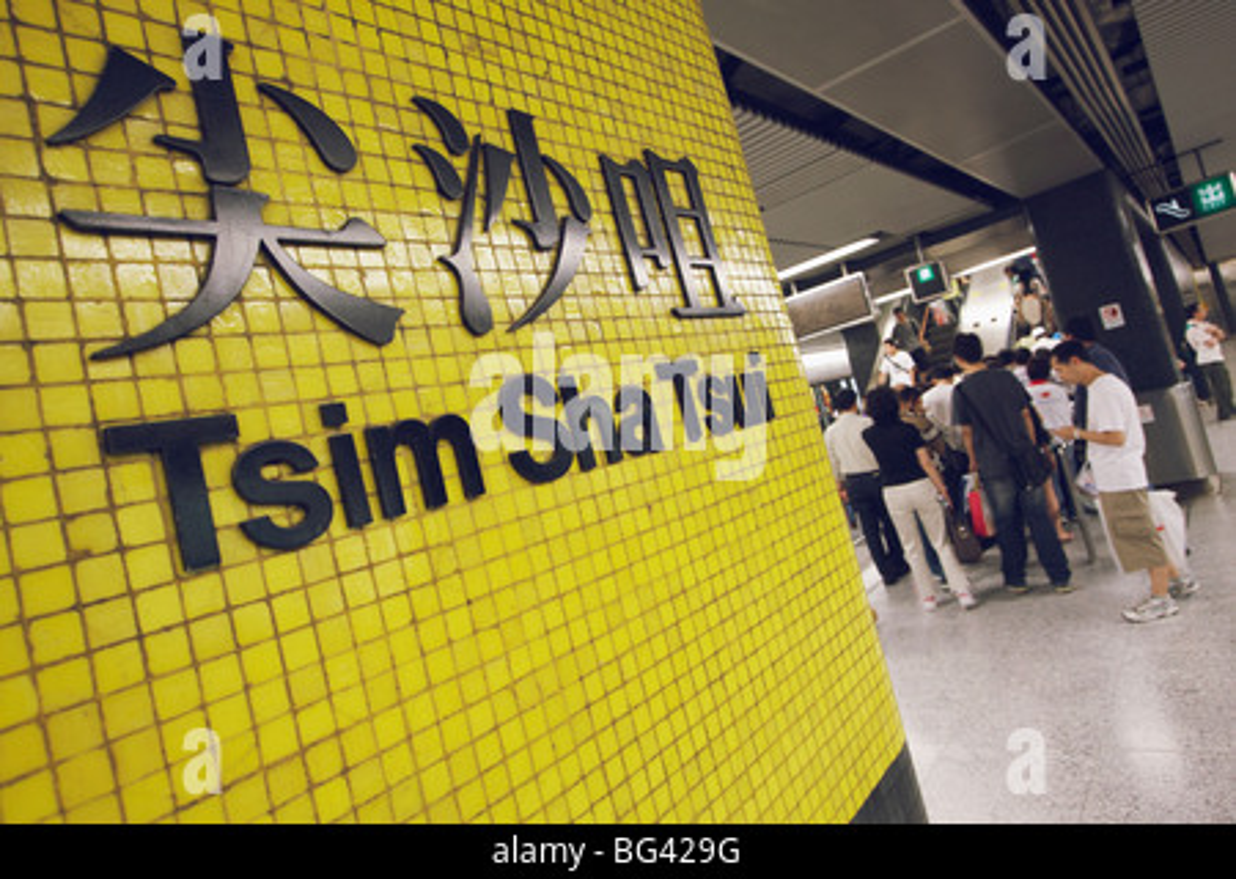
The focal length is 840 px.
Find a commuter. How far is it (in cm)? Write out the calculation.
Location: (1122, 479)
Edge pixels: (1075, 341), (1163, 616)
Size in the image = √((1163 − 1075)² + (616 − 341)²) = 289 px
Actual size ≈ 152.6 cm
Depth = focal length × actual size / size in the image = 840 × 152.6 / 289 = 443.5 cm
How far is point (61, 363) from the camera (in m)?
1.826
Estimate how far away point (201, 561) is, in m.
1.869
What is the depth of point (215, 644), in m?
1.882
